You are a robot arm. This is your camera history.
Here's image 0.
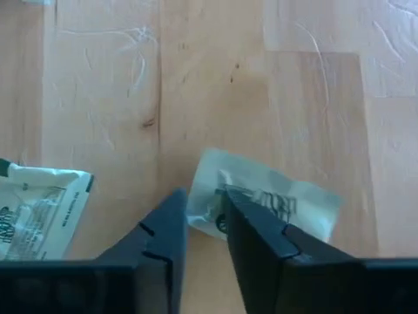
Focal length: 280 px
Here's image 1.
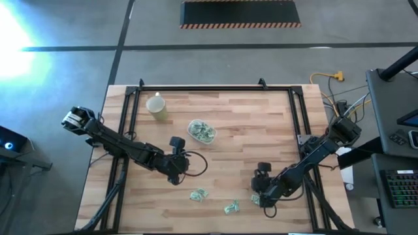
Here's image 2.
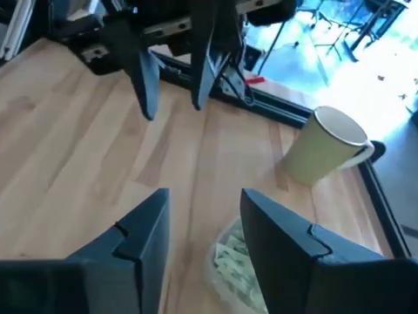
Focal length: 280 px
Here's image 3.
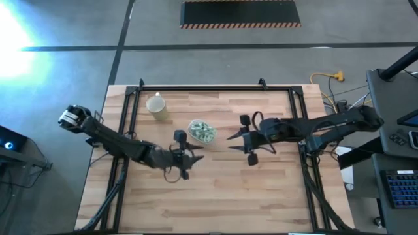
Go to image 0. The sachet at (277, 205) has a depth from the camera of 10.2 centimetres.
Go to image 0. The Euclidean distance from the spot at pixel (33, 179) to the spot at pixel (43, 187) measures 0.5 centimetres.
